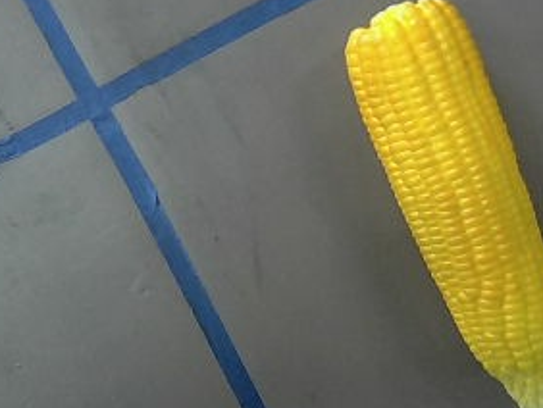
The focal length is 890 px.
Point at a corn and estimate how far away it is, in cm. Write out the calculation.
Position in the image: (426, 101)
Opposite edges: (415, 237), (529, 196)
Apparent span = sqrt((529 - 415)^2 + (237 - 196)^2) = 121 px
Actual span ≈ 4.8 cm
Distance = focal length * actual span / apparent span = 890 * 4.8 / 121 = 35.3 cm
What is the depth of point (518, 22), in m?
0.385
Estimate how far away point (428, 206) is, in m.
0.355
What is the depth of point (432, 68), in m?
0.344
